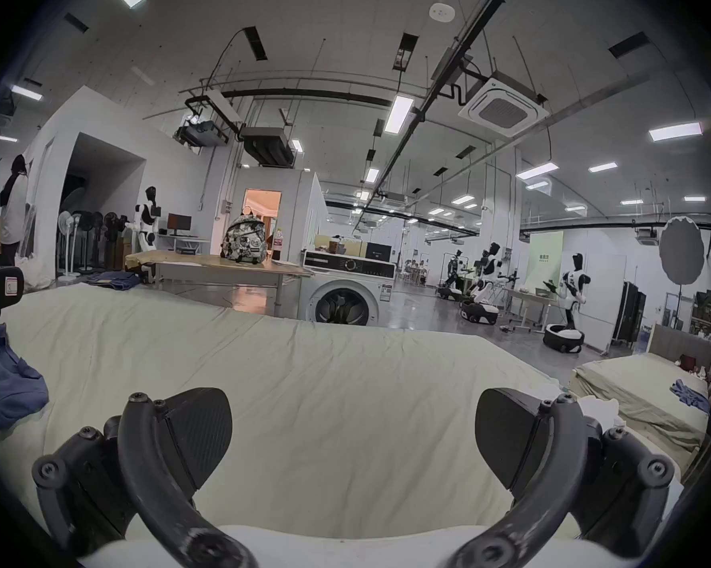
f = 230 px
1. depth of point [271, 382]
Roughly 0.44 m.
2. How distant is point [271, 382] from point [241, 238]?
Roughly 1.00 m.
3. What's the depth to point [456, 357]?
Roughly 0.72 m.
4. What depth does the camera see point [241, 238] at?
Roughly 1.18 m.
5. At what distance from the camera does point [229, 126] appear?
Roughly 4.11 m.
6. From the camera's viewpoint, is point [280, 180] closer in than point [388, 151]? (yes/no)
Yes.
